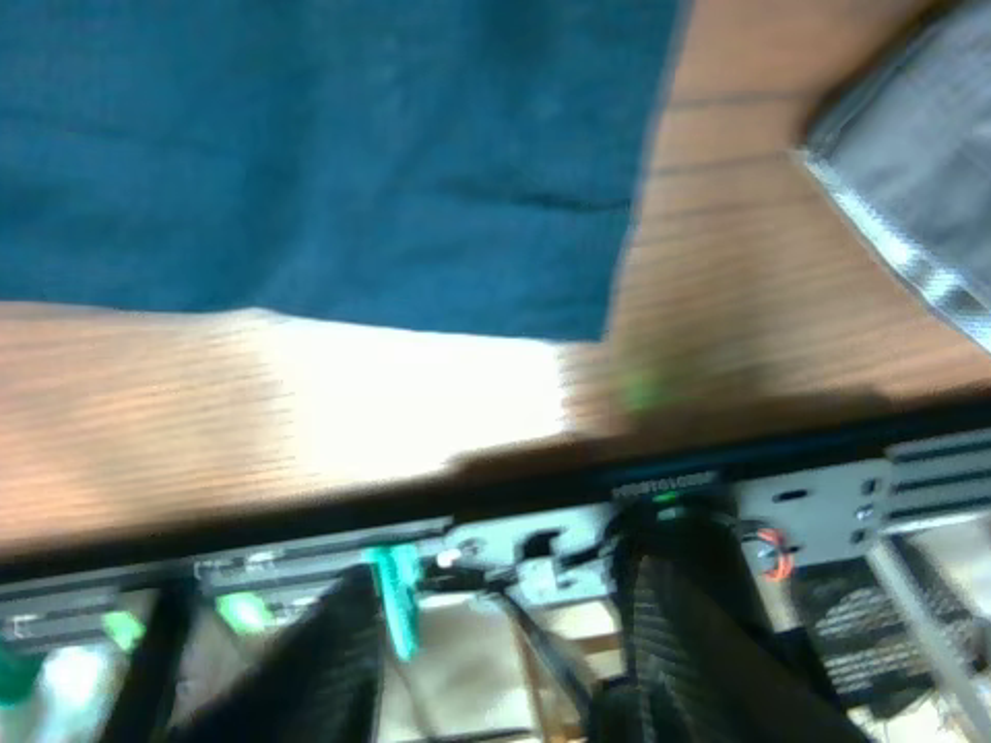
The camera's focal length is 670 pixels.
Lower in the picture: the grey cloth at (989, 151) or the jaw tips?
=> The jaw tips.
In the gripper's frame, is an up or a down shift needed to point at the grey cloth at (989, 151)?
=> Up.
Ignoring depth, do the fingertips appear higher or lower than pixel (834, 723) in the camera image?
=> Higher.
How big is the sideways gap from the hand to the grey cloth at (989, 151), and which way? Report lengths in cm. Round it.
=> Right: 15 cm.
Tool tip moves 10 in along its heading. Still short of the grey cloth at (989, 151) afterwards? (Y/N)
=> N.
